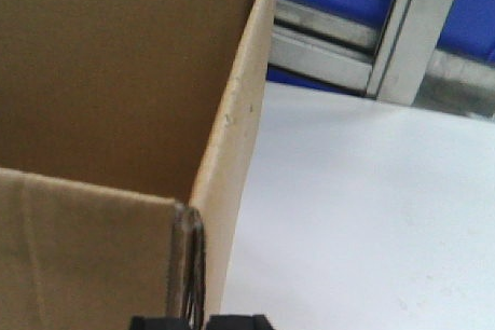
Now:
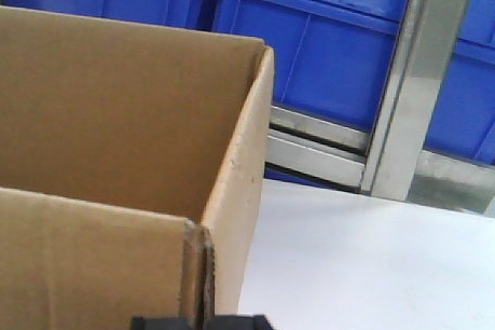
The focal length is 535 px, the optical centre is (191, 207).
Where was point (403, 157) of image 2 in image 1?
[414, 58]
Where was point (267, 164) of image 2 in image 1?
[270, 68]
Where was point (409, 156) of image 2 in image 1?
[420, 57]
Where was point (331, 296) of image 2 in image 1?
[328, 210]
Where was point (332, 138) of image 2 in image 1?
[340, 35]
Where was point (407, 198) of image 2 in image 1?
[414, 103]
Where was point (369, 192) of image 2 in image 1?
[375, 96]
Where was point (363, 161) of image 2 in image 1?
[372, 62]
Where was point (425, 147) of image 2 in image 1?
[438, 46]
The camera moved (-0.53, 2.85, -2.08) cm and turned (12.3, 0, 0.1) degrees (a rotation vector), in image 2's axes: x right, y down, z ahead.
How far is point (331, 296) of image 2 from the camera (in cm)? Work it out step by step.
Match in image 1: (328, 210)
Lens distortion: small
Without the rotation = (328, 210) rotated by (-12.3, 0, -0.1) degrees = (331, 327)
Disparity in y = 327 - 296 = 31 px
Pixels from centre = 327 - 207 = 120 px
Depth = (focal length * move down - pixels from centre * move ahead) / disparity = (535 * 2.85 - 120 * (-2.08)) / 31 = (1524.75 - (-249.6)) / 31 = 1774.35 / 31 = 57.2 cm
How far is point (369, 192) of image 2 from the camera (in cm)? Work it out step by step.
Match in image 1: (375, 96)
Lens distortion: small
Without the rotation = (375, 96) rotated by (-12.3, 0, -0.1) degrees = (371, 212)
Disparity in y = 212 - 192 = 20 px
Pixels from centre = 212 - 207 = 5 px
Depth = (focal length * move down - pixels from centre * move ahead) / disparity = (535 * 2.85 - 5 * (-2.08)) / 20 = (1524.75 - (-10.4)) / 20 = 1535.15 / 20 = 76.8 cm
